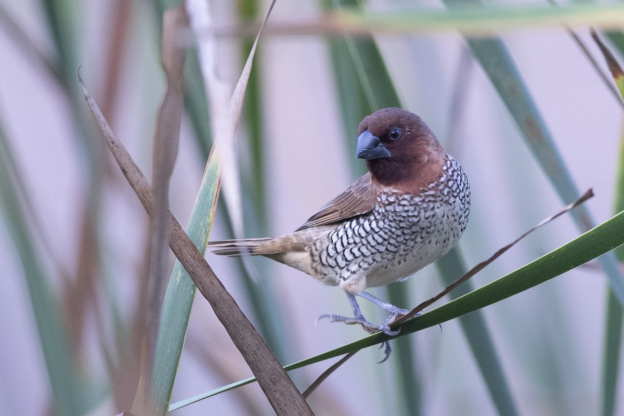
If I'm looking through this camera, how far away is the grass blade near [211, 290] in mm? Answer in a sentence.
It's about 288 millimeters away.
Which one's further back, the bird or the thin brown twig near [489, 260]? Tell me briefly.
The bird, by depth.
Measure how much further back point [548, 308] is relative to point [347, 232]. In mm, please. Answer in a sentence.
Point [548, 308] sits 90 millimeters further back.
